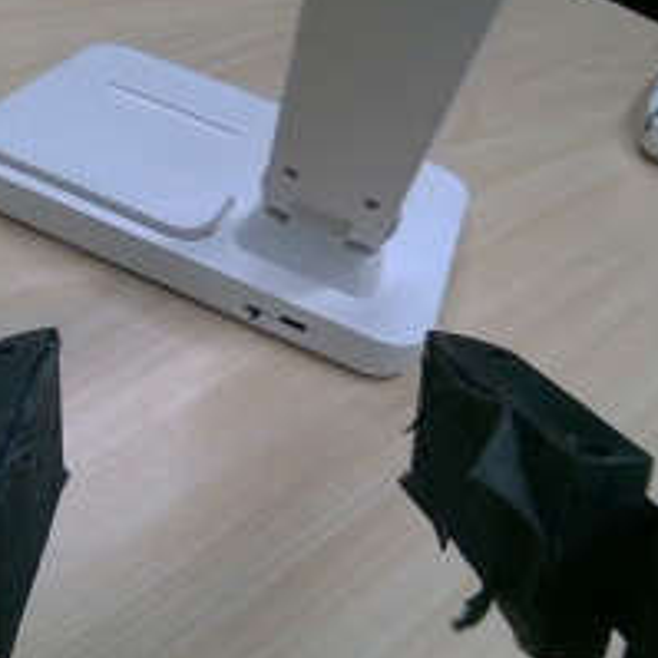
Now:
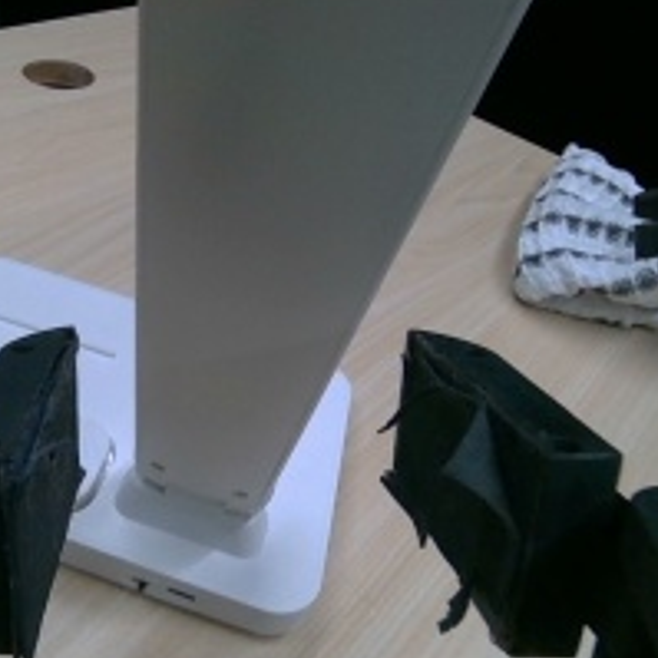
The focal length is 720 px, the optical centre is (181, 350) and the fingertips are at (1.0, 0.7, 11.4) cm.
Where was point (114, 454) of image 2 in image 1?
[232, 204]
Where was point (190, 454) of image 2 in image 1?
[327, 169]
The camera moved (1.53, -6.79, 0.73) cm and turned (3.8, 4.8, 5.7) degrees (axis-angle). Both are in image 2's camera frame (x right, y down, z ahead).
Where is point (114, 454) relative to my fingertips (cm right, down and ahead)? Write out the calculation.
Match in image 1: (232, 204)
Lens distortion: small
Corrected for the turn = (232, 204) rotated by (-3.8, -4.8, -5.7) degrees = (159, 252)
Disparity in y = 252 - 454 = -202 px
Pixels from centre = 252 - 350 = -98 px
Depth = (focal length * move down - pixels from centre * move ahead) / disparity = (720 * (-6.79) - (-98) * 0.73) / (-202) = (-4888.8 - (-71.54)) / (-202) = -4817.26 / (-202) = 23.8 cm
Right of the camera = (x - centre x) * depth / focal length = (114 - 181) * 23.8 / 720 = -2.2 cm
Down from the camera = (y - centre y) * depth / focal length = (454 - 350) * 23.8 / 720 = 3.4 cm
Offset = (right, down, depth) - fingertips = (-2.2, 3.4, 23.8) - (1.0, 0.7, 11.4) = (-3.2, 2.7, 12.4) cm
Would closing now pinch that exact spot? no
